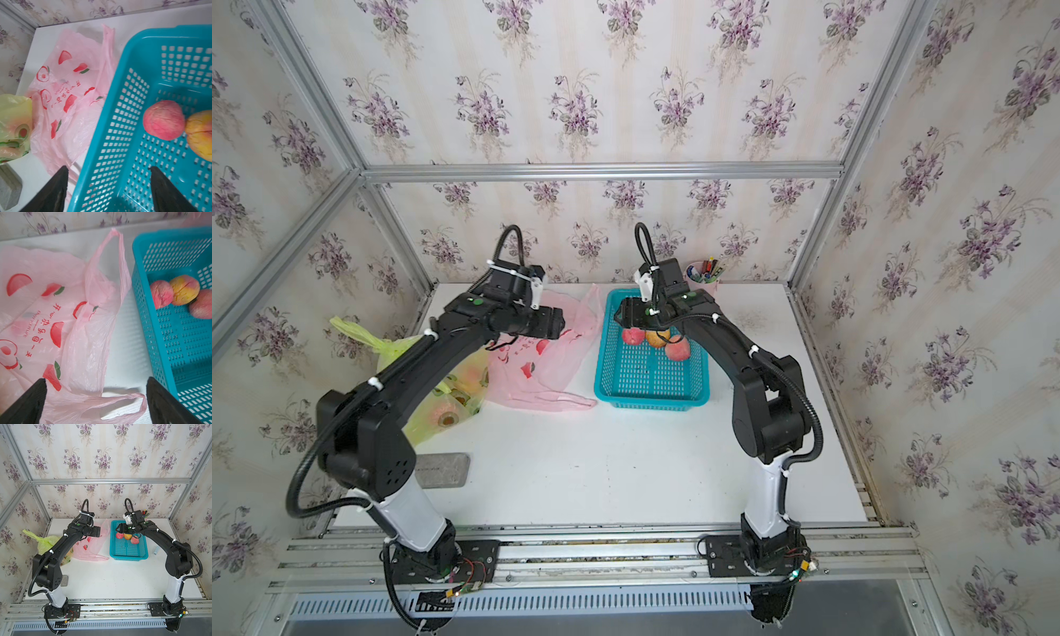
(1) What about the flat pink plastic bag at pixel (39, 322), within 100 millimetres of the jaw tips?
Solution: no
